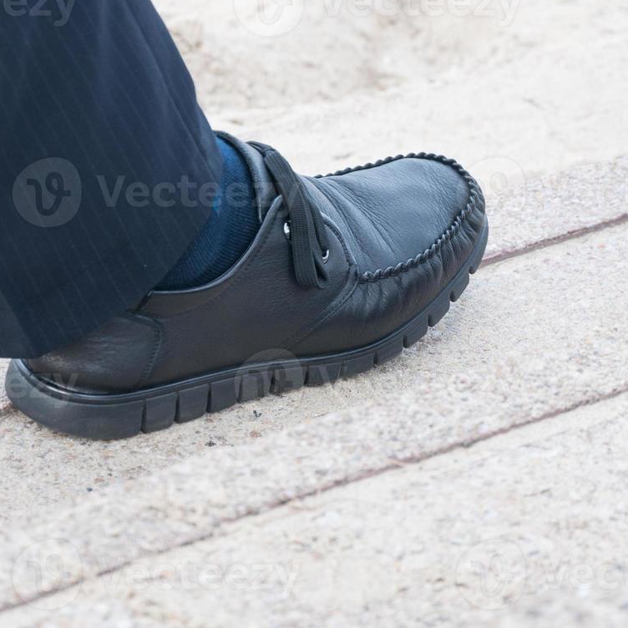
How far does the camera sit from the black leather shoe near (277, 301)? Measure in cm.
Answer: The camera is 86.6 centimeters from the black leather shoe near (277, 301).
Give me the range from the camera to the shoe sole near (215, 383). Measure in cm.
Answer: The camera is 87.9 centimeters from the shoe sole near (215, 383).
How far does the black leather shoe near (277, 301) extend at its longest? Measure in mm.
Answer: I'd guess 261 millimeters.
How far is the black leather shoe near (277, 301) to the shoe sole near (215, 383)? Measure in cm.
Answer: It's about 5.6 centimeters.
